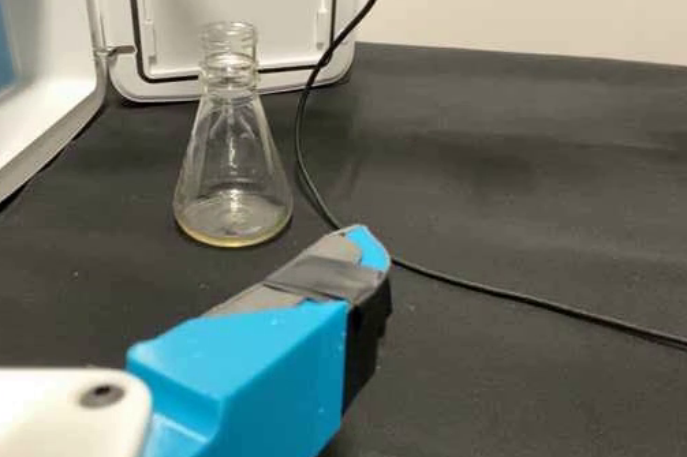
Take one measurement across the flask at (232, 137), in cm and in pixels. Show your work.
Physical span ≈ 13.8 cm
Edges: (232, 22), (232, 246)
Span in the image = 246 − 22 = 224 px
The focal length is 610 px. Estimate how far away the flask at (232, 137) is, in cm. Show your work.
Depth = focal length × physical span / span in the image = 610 × 13.8 / 224 = 37.6 cm
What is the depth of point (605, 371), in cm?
29.8
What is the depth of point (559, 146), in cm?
53.7
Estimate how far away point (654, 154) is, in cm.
52.6
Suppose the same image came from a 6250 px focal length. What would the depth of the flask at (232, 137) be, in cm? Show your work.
Depth = focal length × physical span / span in the image = 6250 × 13.8 / 224 = 385.0 cm
